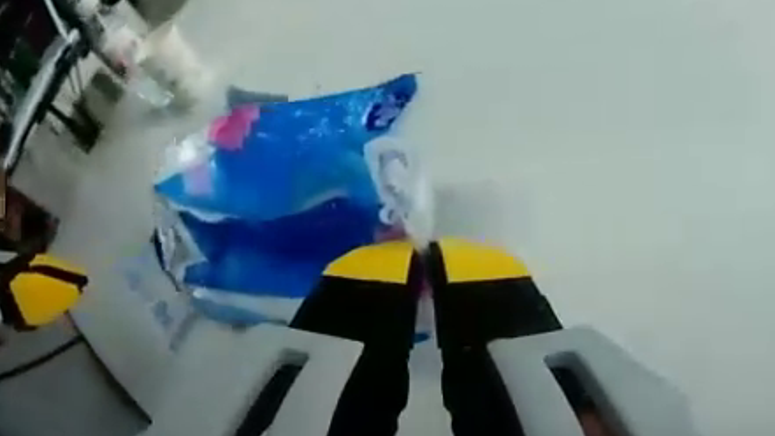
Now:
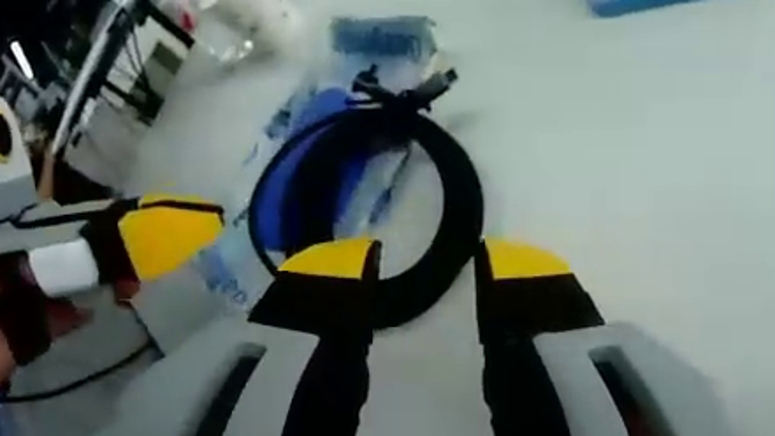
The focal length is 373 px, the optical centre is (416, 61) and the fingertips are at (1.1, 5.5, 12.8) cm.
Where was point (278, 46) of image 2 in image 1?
[196, 98]
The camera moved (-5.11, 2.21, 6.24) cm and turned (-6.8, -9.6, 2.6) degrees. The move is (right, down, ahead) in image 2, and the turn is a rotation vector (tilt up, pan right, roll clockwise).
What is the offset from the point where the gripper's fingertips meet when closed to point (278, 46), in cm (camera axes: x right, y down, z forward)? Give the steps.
Same point in image 1: (196, 98)
Lens distortion: too large to triangulate
Depth by eye ≈ 33.7 cm
Right of the camera ≈ -13.1 cm
Down from the camera ≈ -1.4 cm
Offset = (right, down, depth) - fingertips = (-13.1, -1.4, 33.7) - (1.1, 5.5, 12.8) = (-14.2, -6.9, 20.9) cm
Between the fingers? no
